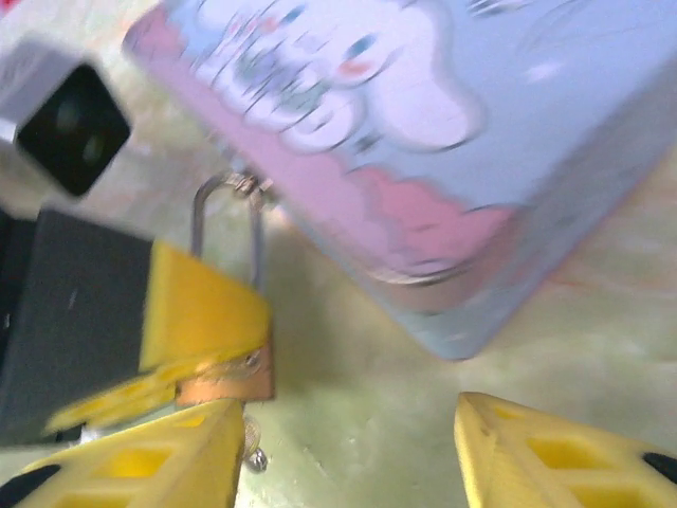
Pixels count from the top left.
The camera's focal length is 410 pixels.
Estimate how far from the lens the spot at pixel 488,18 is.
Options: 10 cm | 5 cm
10 cm
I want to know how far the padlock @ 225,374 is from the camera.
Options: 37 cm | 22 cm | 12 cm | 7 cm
12 cm
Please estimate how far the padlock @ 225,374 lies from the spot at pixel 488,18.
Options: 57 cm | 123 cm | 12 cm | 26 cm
12 cm
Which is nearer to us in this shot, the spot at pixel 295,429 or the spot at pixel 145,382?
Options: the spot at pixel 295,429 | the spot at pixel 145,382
the spot at pixel 145,382
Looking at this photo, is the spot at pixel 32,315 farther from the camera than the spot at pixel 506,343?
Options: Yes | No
No
